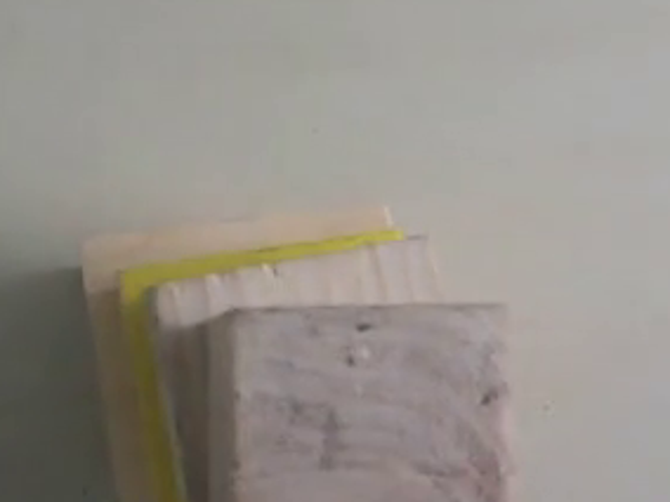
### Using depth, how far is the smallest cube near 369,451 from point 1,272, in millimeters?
238 millimeters

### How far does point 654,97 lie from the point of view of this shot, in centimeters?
41.2 centimeters

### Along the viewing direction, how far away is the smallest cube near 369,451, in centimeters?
15.2 centimeters

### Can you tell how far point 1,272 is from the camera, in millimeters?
365 millimeters

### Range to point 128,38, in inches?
14.8 inches

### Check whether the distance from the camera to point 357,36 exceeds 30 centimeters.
yes

